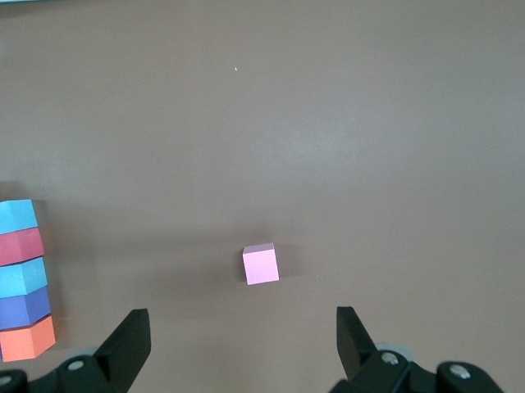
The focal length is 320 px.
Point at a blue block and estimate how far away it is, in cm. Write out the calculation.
Location: (20, 278)
Endpoints: (18, 263), (25, 294)
Size in the image = √((25 - 18)² + (294 - 263)²) = 32 px
True size ≈ 6.2 cm
Distance from the camera = focal length × true size / size in the image = 320 × 6.2 / 32 = 62.0 cm
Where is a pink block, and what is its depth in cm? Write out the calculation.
Location: (259, 258)
Endpoints: (257, 245), (263, 282)
Size in the image = √((263 - 257)² + (282 - 245)²) = 37 px
True size ≈ 7.1 cm
Distance from the camera = focal length × true size / size in the image = 320 × 7.1 / 37 = 61.4 cm
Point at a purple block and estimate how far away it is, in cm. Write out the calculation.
Location: (20, 311)
Endpoints: (20, 295), (27, 324)
Size in the image = √((27 - 20)² + (324 - 295)²) = 30 px
True size ≈ 5.9 cm
Distance from the camera = focal length × true size / size in the image = 320 × 5.9 / 30 = 62.9 cm
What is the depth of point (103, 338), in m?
0.67
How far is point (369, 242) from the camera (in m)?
0.65
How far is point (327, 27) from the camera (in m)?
0.62
